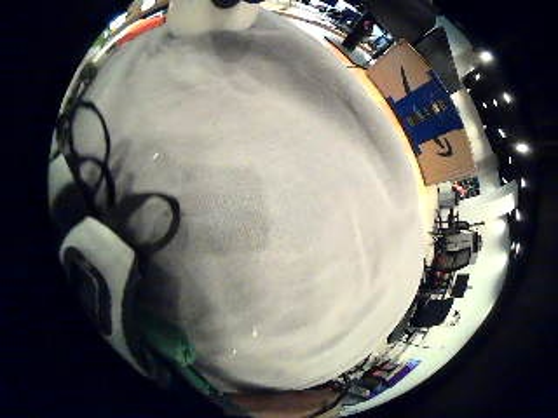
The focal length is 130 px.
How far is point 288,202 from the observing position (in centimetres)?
7.1

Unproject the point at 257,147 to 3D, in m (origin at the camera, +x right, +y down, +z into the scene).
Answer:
(-0.013, -0.024, 0.071)

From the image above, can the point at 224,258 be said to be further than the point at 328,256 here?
No

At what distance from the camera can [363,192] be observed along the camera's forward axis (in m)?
0.096

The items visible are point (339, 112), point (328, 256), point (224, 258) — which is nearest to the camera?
point (224, 258)

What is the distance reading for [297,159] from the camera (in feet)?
0.258

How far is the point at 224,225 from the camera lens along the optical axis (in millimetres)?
58

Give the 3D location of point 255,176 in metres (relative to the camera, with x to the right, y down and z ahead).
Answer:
(-0.013, -0.007, 0.067)

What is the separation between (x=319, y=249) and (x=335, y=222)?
0.021 metres

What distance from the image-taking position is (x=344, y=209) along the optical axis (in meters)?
0.086

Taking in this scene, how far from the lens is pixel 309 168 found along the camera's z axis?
81 mm

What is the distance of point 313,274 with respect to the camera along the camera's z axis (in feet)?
0.224

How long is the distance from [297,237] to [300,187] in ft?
0.092

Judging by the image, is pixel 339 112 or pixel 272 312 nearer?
pixel 272 312

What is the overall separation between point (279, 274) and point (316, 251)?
0.025 metres

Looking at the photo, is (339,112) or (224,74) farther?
(339,112)

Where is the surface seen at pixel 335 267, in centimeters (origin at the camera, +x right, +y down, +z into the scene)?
(3.4, 4.9, 7.5)

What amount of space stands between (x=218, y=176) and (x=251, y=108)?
0.158 ft

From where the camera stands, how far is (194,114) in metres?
0.061

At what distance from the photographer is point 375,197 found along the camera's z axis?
0.101m

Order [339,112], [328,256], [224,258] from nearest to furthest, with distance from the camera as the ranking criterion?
[224,258], [328,256], [339,112]

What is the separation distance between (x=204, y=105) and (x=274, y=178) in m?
0.061

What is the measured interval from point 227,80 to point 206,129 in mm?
46
